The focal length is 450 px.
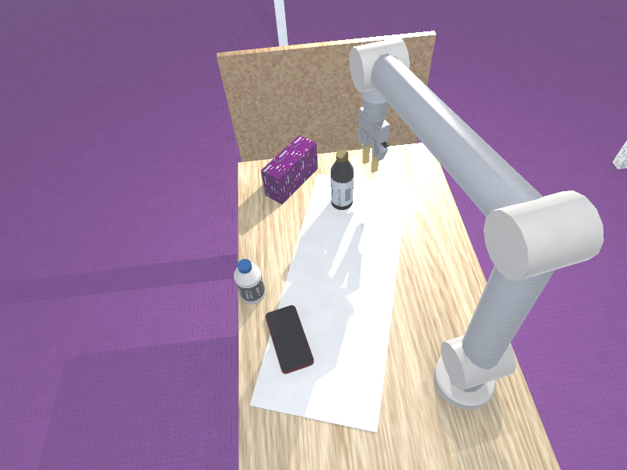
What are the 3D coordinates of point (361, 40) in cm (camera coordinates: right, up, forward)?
(13.3, 53.6, 123.8)

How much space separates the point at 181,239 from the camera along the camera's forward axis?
205.3 centimetres

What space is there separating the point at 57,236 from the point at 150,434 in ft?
3.544

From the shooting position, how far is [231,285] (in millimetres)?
1892

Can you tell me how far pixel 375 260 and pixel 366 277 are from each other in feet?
0.182

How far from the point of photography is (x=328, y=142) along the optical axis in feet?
4.936

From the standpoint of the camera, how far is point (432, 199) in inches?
47.82

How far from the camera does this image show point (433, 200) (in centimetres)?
121.3

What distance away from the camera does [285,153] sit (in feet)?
3.959

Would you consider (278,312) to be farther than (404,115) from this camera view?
Yes

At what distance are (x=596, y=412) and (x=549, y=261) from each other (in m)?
1.349

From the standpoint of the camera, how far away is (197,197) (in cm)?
220.7

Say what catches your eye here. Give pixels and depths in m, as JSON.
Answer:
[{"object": "bottle", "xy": [342, 182], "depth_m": 1.119}, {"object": "box", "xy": [290, 169], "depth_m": 1.176}, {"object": "phone", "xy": [289, 339], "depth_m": 0.979}]

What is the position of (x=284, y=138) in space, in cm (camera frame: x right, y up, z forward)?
(-9.6, 31.7, 147.1)

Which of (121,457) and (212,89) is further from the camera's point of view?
(212,89)

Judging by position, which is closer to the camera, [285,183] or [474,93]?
[285,183]

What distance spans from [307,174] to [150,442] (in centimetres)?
106.5

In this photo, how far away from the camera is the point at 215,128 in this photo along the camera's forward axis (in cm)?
251.7
